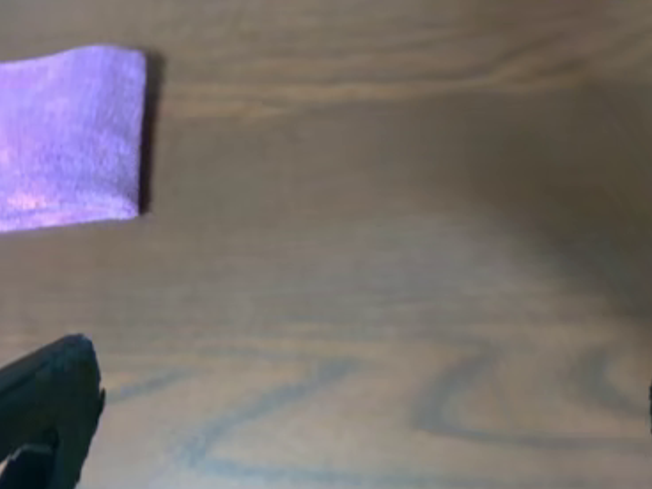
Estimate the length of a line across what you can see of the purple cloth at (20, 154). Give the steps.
Real size ≈ 12.2 cm
Edges: (10, 62), (28, 227)
Apparent size = √((28 - 10)² + (227 - 62)²) = 166 px
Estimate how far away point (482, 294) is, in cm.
36.1
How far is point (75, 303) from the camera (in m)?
0.38
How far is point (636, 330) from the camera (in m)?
0.34
